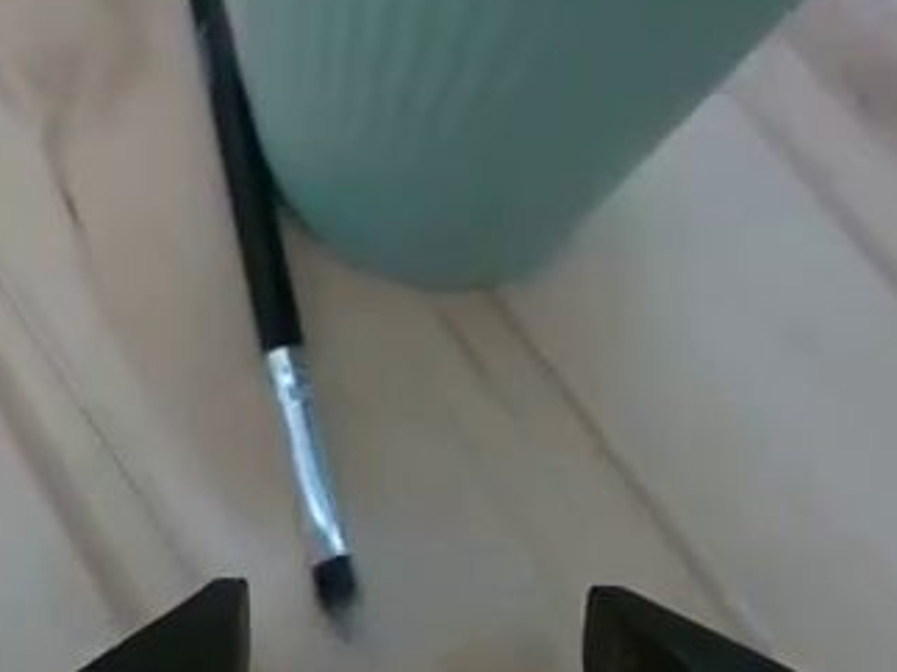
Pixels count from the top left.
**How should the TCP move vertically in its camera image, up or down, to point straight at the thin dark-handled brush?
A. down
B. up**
B. up

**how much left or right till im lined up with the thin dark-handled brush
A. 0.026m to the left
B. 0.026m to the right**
A. 0.026m to the left

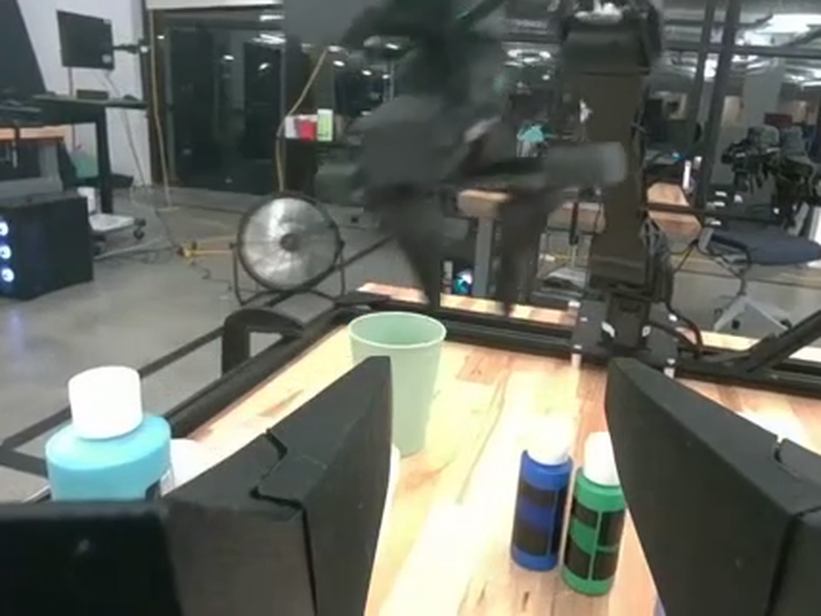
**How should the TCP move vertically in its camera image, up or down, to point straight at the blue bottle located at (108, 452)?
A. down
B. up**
A. down

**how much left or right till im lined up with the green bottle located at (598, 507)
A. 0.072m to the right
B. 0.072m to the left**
A. 0.072m to the right

